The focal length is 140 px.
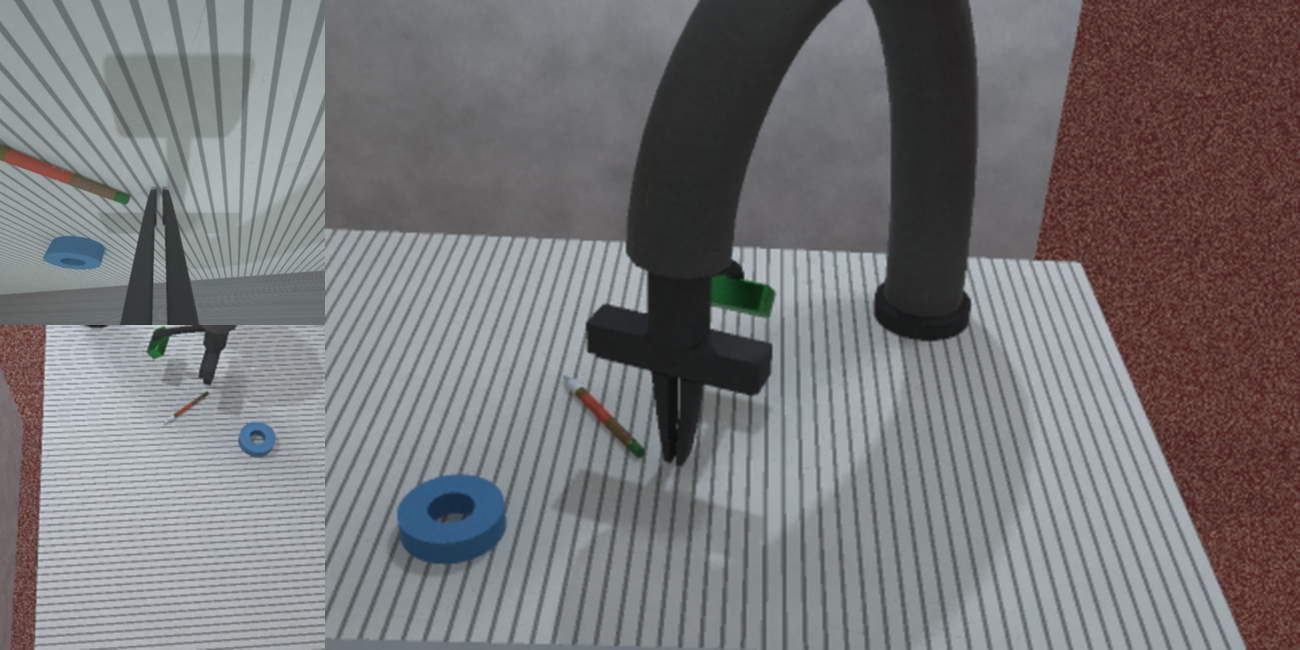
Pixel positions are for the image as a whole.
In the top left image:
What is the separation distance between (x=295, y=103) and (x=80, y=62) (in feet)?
0.360

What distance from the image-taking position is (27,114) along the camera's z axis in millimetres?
79

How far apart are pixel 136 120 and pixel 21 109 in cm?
6.3

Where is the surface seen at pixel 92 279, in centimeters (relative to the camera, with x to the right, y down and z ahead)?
(-16.4, 27.1, 33.5)

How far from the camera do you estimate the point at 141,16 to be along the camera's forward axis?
55 mm

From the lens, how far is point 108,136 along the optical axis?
89 mm

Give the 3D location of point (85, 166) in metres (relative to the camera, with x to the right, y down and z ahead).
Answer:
(-0.057, 0.002, 0.105)

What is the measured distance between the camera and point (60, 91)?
7.2 cm

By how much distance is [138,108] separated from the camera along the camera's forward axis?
78mm

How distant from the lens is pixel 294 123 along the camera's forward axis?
85 millimetres

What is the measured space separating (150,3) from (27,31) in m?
0.051

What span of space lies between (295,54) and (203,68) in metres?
0.040

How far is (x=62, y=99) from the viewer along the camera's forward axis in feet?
0.244

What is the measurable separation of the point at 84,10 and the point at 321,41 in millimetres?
97

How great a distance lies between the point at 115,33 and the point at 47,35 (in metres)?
0.028

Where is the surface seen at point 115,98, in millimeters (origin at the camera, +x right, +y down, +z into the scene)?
(-25, -34, 74)

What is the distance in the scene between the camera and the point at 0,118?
80 millimetres

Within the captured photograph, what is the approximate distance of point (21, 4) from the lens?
0.172ft
